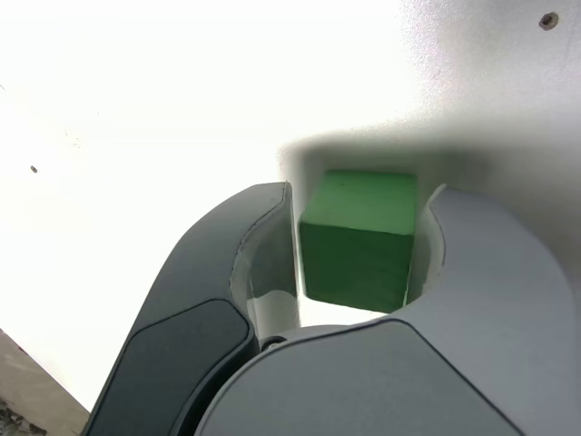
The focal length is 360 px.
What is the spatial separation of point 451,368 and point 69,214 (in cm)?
25.0

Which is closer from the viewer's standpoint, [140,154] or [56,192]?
[140,154]

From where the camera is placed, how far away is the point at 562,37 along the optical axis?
3.99 inches

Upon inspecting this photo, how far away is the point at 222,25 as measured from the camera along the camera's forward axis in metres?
0.130

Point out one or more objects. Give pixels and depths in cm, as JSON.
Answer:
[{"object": "green cube", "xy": [359, 236], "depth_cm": 11.1}]

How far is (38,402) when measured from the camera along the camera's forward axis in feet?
10.466

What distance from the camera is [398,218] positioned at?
11.4 centimetres

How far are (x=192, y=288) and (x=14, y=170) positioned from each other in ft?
0.714

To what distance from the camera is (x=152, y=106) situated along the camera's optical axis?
16.1cm

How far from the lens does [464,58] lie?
112 mm

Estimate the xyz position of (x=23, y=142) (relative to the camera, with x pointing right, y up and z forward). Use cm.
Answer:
(-15.6, 4.5, 20.7)

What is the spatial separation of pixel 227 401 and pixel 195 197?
0.473 feet

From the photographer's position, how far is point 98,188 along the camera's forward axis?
0.209 metres

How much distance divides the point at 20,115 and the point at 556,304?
0.806 ft

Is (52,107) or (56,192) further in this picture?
(56,192)

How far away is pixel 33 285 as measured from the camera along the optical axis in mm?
318

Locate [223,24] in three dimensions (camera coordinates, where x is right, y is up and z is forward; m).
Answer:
(-0.024, 0.071, 0.130)
